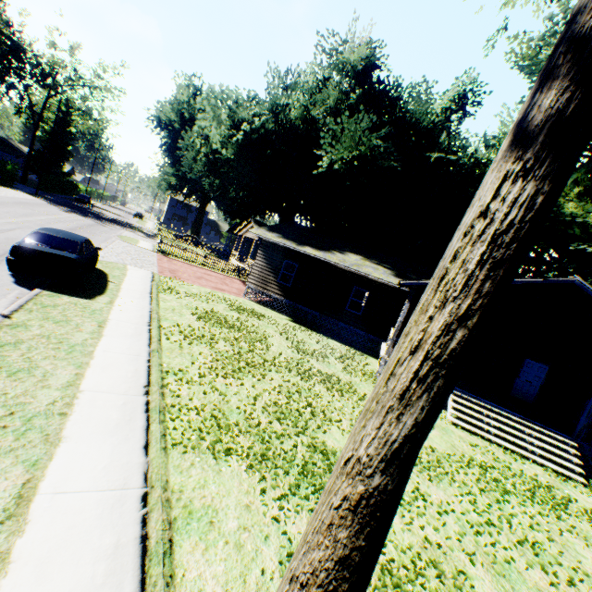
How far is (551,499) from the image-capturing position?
8.09m

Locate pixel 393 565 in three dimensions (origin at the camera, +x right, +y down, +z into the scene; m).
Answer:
(1.43, 3.95, 4.34)

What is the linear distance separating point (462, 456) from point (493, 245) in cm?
905

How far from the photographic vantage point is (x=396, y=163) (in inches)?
850

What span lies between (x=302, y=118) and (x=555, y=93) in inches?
973

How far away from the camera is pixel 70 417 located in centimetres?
469

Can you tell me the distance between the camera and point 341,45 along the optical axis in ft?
80.4

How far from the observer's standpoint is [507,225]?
6.56 feet

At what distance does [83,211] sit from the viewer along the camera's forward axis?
39.6m

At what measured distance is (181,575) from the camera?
3.25 meters

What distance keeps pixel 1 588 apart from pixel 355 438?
11.0 feet

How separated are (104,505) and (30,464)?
112 centimetres

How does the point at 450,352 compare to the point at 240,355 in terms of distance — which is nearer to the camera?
the point at 450,352

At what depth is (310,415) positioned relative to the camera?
7.77 meters

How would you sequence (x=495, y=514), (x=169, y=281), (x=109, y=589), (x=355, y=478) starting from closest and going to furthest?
(x=355, y=478) → (x=109, y=589) → (x=495, y=514) → (x=169, y=281)

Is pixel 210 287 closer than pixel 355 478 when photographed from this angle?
No

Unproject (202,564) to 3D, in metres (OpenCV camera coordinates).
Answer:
(-1.09, 3.11, 3.43)

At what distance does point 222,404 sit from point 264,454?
1.71 m

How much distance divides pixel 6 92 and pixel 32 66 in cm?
686

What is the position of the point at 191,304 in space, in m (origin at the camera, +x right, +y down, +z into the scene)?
(-4.98, 0.42, 14.16)

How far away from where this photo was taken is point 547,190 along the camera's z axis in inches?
76.3

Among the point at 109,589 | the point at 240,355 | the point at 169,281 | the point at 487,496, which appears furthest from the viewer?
the point at 169,281
